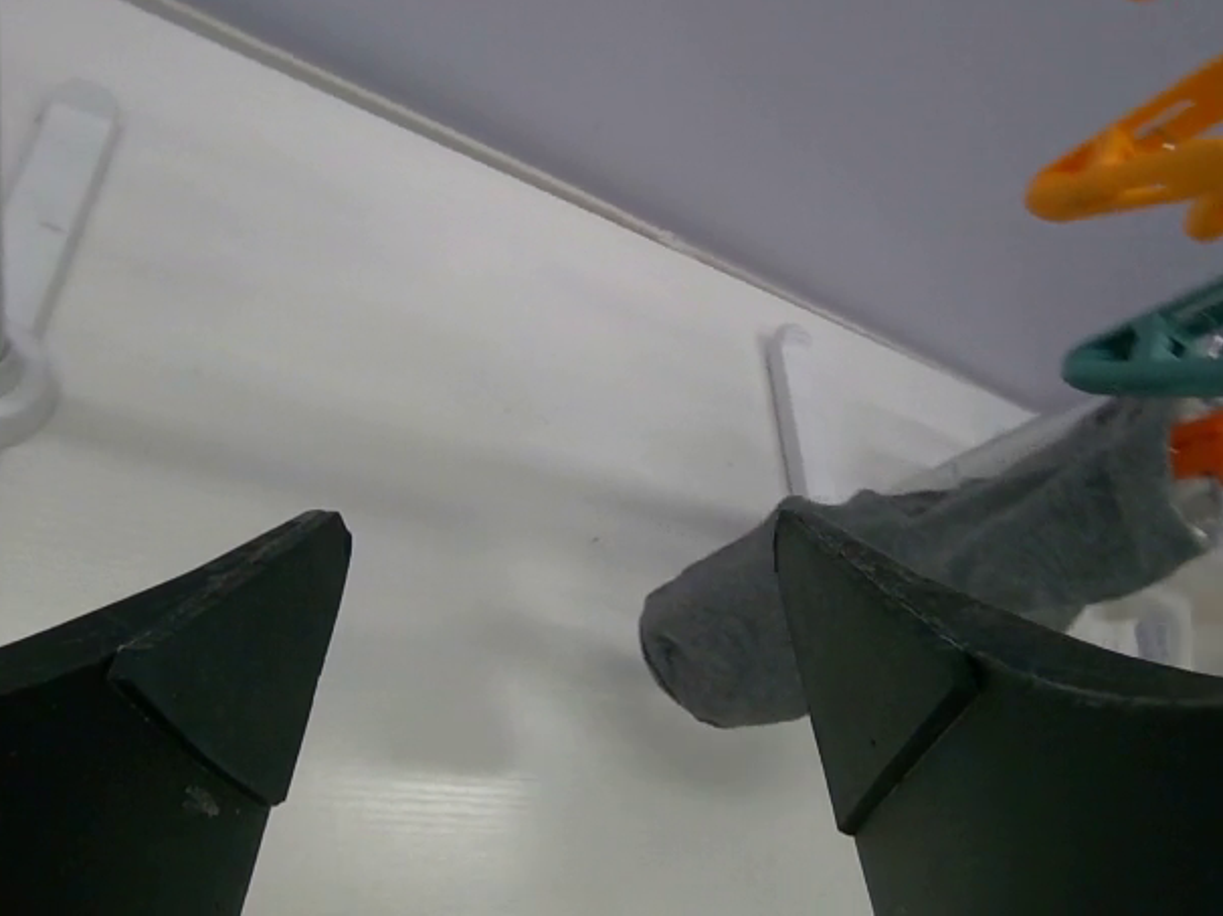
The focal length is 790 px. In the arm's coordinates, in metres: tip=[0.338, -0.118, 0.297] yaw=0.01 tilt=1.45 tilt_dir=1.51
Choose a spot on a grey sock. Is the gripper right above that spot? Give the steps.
Grey sock: pixel (746, 633)
Spot straight below the gripper: (265, 759)
Gap right in the picture ≈ 0.156 m
Gap up in the picture ≈ 0.040 m
Picture right, in the arm's axes = (cos(yaw), sin(yaw)) = (cos(0.01), sin(0.01)) = (1.000, 0.010)
Picture up, in the arm's axes = (-sin(yaw), cos(yaw)) = (-0.010, 1.000)
Move = gap right × picture right + gap up × picture up = 0.156 × (1.000, 0.010) + 0.040 × (-0.010, 1.000) = (0.156, 0.042) m
New position = tip + move = (0.338, -0.118) + (0.156, 0.042) = (0.494, -0.076) m
Distance to move = √(0.156² + 0.042²) = 0.162 m
Lined up (within 0.02 m)? 0.162 ≥ 0.02, so no
